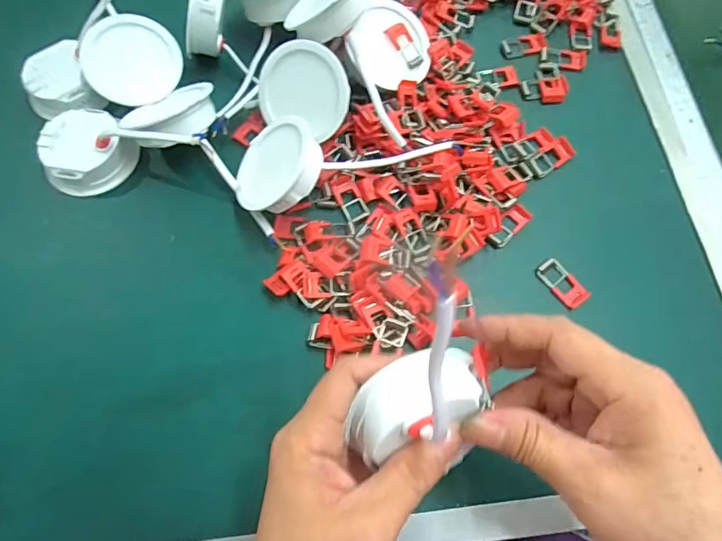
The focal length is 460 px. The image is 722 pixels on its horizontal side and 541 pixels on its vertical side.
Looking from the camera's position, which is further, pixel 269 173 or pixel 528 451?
pixel 269 173

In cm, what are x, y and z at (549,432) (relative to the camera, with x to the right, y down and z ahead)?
(7.9, 6.8, 19.5)

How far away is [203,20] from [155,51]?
4.7cm

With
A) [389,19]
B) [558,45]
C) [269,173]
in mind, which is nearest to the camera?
[269,173]

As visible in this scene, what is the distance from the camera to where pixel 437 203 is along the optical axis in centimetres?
34.2

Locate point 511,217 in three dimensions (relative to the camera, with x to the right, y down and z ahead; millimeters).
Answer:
(112, -40, 345)

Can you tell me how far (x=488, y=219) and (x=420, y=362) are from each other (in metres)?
0.155

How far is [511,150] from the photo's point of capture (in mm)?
364

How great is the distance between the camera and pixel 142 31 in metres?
0.358

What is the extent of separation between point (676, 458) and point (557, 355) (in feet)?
0.175

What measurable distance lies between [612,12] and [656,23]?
4.1 centimetres

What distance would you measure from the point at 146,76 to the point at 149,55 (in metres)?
0.016

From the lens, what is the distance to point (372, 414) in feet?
0.673

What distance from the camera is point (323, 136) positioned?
343 millimetres

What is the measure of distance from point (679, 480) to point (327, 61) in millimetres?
305

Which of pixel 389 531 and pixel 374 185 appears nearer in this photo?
pixel 389 531

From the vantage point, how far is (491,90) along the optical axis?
1.233ft

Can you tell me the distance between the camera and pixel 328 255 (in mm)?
323

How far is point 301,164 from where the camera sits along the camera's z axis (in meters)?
0.310

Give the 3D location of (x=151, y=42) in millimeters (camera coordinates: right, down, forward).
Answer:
(-163, -177, 360)

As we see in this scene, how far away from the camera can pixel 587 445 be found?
0.190m

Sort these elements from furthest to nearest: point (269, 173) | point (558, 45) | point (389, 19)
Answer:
point (558, 45), point (389, 19), point (269, 173)

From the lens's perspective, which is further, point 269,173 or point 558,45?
point 558,45
